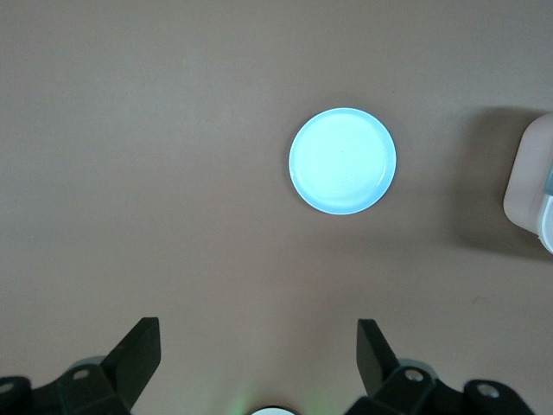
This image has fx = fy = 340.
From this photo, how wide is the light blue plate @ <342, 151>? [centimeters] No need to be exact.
18cm

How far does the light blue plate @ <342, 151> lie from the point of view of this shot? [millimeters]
590mm

